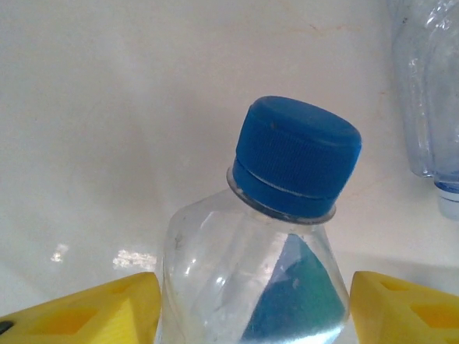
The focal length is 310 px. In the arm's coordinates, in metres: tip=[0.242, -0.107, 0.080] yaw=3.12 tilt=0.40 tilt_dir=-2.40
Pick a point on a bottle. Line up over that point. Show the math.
Bottle: at (255, 291)
Going straight down, the gripper lands at: (254, 287)
Error right in the image ≈ -0.002 m
Error up in the image ≈ 0.005 m
Image right, in the arm's axes = (cos(yaw), sin(yaw)) = (cos(3.12), sin(3.12)) = (-1.000, 0.022)
Image up, in the arm's axes = (-sin(yaw), cos(yaw)) = (-0.022, -1.000)
Move = error right · image right + error up · image up = -0.002 · (-1.000, 0.022) + 0.005 · (-0.022, -1.000) = (0.002, -0.005) m
Goal = tip + move = (0.242, -0.107) + (0.002, -0.005) = (0.244, -0.112) m
Distance to move = √(0.002² + (-0.005)²) = 0.005 m
Lined up to begin with (within 0.02 m)? 0.005 < 0.02, so yes
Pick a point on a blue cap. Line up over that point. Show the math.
Blue cap: at (297, 151)
Going straight down, the gripper lands at: (254, 287)
Error right in the image ≈ 0.008 m
Error up in the image ≈ 0.042 m
Image right, in the arm's axes = (cos(yaw), sin(yaw)) = (cos(3.12), sin(3.12)) = (-1.000, 0.022)
Image up, in the arm's axes = (-sin(yaw), cos(yaw)) = (-0.022, -1.000)
Move = error right · image right + error up · image up = 0.008 · (-1.000, 0.022) + 0.042 · (-0.022, -1.000) = (-0.009, -0.042) m
Goal = tip + move = (0.242, -0.107) + (-0.009, -0.042) = (0.233, -0.149) m
Distance to move = √((-0.009)² + (-0.042)²) = 0.043 m
Lined up to begin with (within 0.02 m)? 0.043 ≥ 0.02, so no
